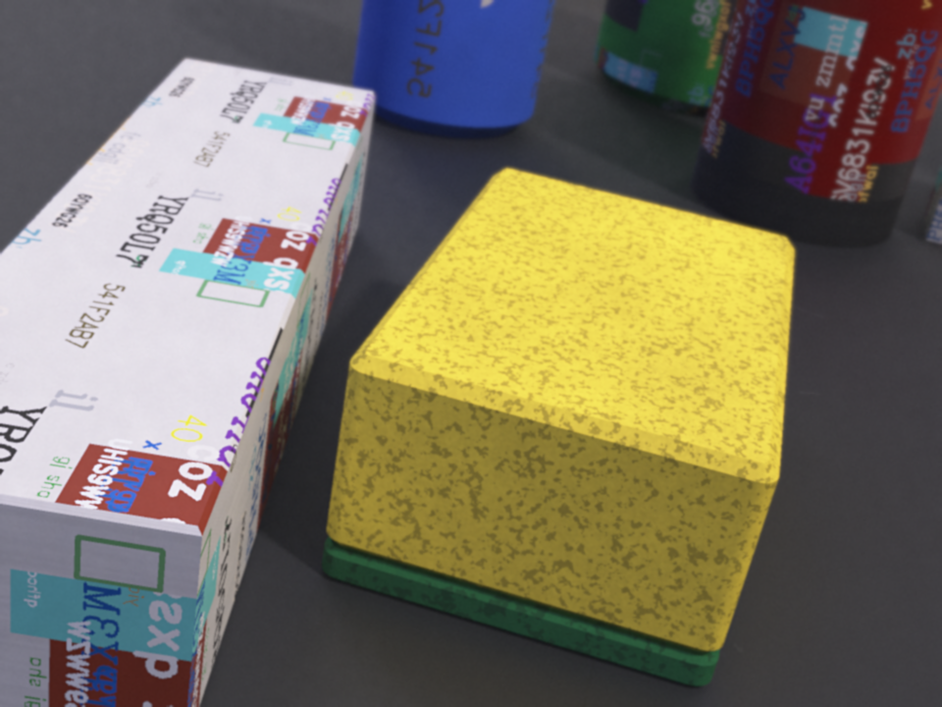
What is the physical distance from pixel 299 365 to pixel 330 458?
18mm

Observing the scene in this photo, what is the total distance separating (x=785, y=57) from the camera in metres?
0.36

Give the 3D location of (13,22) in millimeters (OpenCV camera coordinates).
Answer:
(-157, -113, 440)

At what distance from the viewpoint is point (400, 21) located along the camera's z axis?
391mm

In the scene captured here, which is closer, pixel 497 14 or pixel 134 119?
pixel 134 119

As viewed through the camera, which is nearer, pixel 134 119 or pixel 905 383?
pixel 134 119

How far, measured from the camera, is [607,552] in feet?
0.62

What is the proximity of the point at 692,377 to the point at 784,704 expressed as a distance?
0.05 m

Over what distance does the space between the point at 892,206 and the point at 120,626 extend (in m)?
0.29

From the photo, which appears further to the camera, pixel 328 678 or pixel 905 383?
pixel 905 383

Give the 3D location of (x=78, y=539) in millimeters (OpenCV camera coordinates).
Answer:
(-46, 22, 152)

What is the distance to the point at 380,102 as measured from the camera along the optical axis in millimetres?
405

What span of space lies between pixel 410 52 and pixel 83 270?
0.21 meters

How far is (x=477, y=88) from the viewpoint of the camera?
15.64 inches

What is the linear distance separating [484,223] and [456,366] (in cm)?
5.8

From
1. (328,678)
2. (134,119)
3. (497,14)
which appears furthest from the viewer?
(497,14)

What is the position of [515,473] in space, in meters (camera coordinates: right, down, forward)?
(0.007, 0.018, 0.187)

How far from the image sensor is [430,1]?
1.262 feet

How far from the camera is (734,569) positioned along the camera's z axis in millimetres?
185

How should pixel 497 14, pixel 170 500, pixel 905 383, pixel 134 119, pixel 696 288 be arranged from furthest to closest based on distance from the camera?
pixel 497 14
pixel 905 383
pixel 134 119
pixel 696 288
pixel 170 500

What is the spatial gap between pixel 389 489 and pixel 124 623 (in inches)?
1.93

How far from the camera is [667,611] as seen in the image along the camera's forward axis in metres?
0.19

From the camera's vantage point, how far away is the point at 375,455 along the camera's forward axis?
0.19 m
